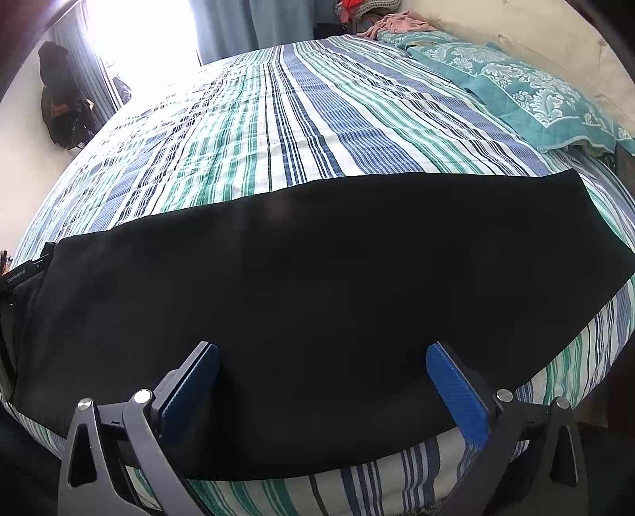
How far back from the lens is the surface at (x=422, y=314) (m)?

about 0.114 metres

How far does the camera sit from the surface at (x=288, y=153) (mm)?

about 220 millimetres

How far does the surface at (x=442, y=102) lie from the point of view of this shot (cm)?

about 29.3 centimetres

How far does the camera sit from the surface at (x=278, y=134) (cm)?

about 25.3 centimetres

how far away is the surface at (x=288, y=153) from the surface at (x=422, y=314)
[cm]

about 19.5 centimetres

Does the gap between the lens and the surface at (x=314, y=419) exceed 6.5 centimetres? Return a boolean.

true

